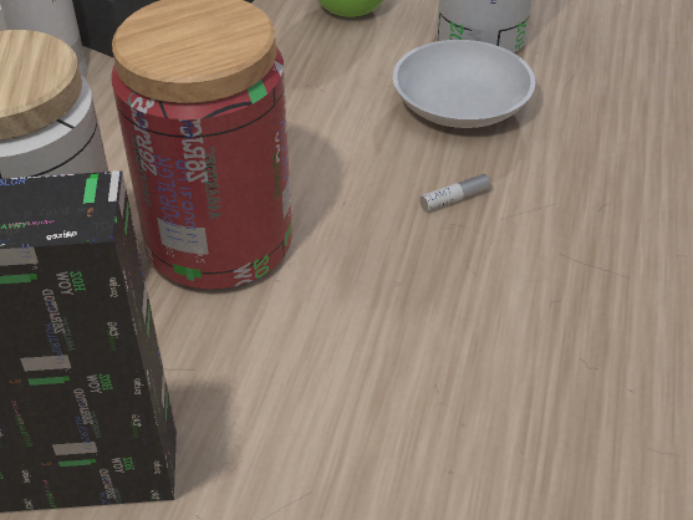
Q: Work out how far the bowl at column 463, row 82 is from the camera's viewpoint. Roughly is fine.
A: About 26 in
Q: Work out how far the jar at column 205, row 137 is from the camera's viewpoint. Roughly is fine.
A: About 17 in
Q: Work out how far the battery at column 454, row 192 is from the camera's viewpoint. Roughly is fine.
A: About 22 in
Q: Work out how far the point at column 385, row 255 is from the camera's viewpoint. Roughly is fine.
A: About 21 in
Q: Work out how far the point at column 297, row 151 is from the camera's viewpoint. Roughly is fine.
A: About 24 in
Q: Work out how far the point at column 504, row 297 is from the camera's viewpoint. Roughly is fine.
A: About 20 in
